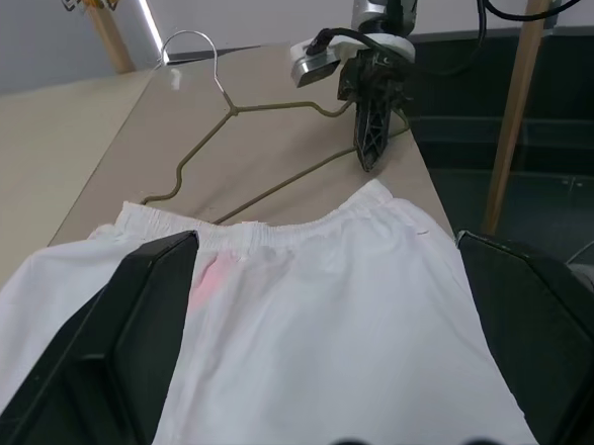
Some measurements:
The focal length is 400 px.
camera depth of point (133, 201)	43.5 centimeters
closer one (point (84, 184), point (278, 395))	point (278, 395)
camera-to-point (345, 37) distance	37.1 centimeters
